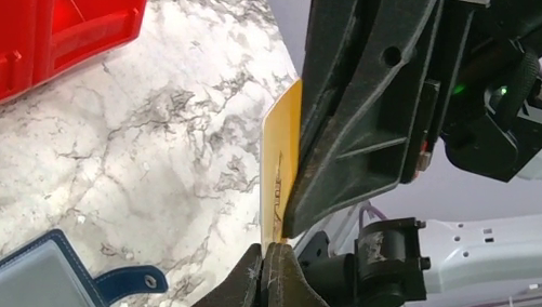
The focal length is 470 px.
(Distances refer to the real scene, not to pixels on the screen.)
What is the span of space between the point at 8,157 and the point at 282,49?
0.498 metres

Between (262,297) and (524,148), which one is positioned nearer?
(262,297)

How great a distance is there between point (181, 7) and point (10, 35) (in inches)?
10.89

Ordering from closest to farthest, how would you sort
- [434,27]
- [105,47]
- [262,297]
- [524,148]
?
[262,297], [434,27], [524,148], [105,47]

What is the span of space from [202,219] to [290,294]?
0.340 metres

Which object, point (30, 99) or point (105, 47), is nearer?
point (30, 99)

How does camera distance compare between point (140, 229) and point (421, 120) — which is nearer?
point (421, 120)

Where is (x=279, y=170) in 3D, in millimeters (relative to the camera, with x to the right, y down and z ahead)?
(3, 6, 148)

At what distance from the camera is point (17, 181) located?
0.948ft

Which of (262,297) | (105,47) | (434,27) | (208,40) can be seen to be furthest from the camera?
(208,40)

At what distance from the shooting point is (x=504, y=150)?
300 millimetres

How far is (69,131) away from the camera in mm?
336

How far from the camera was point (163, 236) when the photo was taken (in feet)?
1.244

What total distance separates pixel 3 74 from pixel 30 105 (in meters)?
0.059

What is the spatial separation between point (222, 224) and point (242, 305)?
0.365 meters

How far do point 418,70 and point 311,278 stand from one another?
35.8 centimetres

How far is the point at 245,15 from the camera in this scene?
0.645 m

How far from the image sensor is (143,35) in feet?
1.454

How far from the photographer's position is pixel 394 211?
79.7 cm

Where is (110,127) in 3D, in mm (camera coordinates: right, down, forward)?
(-124, -20, 371)

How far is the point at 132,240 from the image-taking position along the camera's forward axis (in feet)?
1.147

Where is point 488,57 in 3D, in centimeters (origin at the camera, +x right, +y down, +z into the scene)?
(13.0, -5.7, 28.0)

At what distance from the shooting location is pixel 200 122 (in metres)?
0.477
